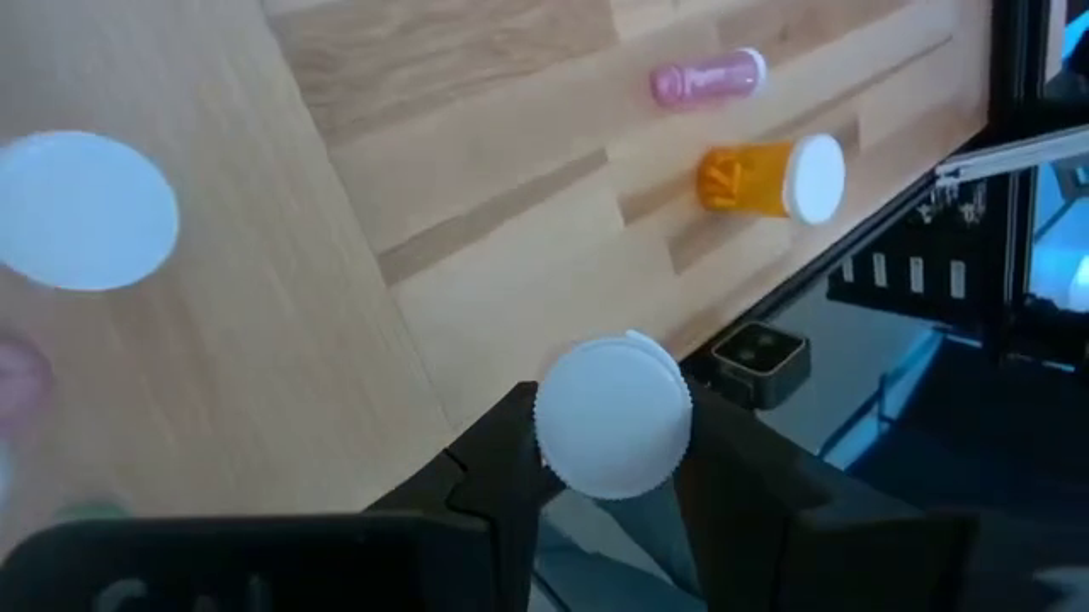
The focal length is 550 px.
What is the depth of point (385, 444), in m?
0.19
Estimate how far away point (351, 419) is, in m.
0.18
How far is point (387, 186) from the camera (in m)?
0.22
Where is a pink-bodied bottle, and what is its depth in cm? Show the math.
Position in the image: (698, 84)
Endpoints: (705, 60), (714, 101)
Size in the image = √((714 − 705)² + (101 − 60)²) = 42 px
Physical size ≈ 2.2 cm
Depth = focal length × physical size / size in the image = 550 × 2.2 / 42 = 28.8 cm
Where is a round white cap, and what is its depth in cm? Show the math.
Position in the image: (89, 204)
Endpoints: (89, 135), (89, 289)
Size in the image = 289 − 135 = 154 px
Physical size ≈ 2.5 cm
Depth = focal length × physical size / size in the image = 550 × 2.5 / 154 = 8.9 cm
